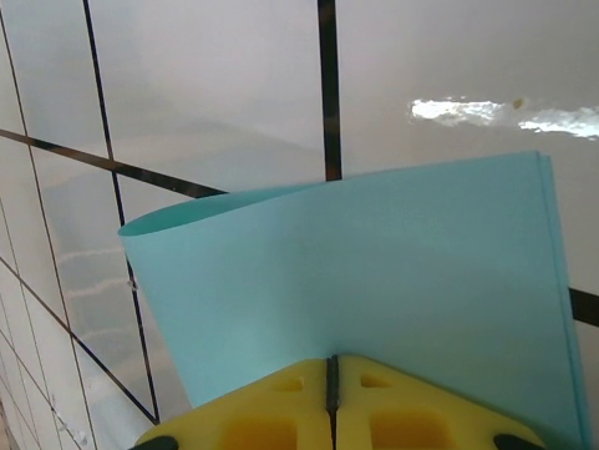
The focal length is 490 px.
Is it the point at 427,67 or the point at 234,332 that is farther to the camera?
the point at 234,332

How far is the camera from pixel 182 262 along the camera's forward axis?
112mm

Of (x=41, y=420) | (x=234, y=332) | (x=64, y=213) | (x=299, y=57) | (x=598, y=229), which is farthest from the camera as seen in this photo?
(x=41, y=420)

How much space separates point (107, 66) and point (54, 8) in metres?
0.043

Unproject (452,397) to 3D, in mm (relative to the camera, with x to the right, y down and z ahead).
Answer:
(23, 25, 73)

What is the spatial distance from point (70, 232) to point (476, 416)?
0.641 ft

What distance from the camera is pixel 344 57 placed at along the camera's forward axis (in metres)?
0.075

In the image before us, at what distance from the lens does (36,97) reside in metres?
0.204

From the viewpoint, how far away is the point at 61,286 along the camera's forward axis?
0.829 feet

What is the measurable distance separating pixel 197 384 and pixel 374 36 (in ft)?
0.317

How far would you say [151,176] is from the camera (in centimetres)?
13.9

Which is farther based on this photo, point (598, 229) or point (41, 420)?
point (41, 420)

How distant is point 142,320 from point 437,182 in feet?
0.446

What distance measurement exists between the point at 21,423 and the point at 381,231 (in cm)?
60.0

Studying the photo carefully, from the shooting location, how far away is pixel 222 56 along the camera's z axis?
0.099 metres

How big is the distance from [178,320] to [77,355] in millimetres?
174

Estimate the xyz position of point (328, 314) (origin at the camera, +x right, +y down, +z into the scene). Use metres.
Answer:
(0.005, 0.016, 0.089)

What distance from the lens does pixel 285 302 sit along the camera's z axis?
9.6 centimetres

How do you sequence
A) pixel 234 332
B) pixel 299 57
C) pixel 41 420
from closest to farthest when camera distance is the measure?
pixel 299 57, pixel 234 332, pixel 41 420

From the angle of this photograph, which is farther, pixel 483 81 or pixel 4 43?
pixel 4 43

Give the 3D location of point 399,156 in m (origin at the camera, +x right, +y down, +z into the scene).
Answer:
(0.015, -0.010, 0.072)

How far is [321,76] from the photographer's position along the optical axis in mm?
79

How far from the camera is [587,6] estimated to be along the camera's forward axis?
0.158ft
